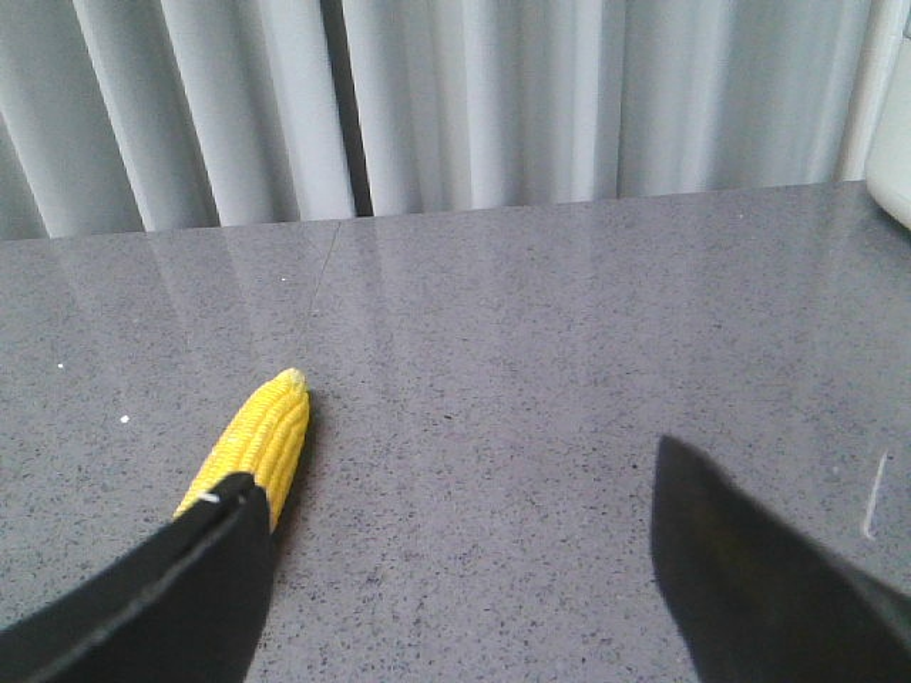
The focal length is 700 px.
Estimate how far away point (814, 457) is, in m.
0.421
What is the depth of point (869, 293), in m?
0.570
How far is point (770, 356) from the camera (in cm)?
50.9
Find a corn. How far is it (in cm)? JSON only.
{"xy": [261, 444], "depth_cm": 40.1}
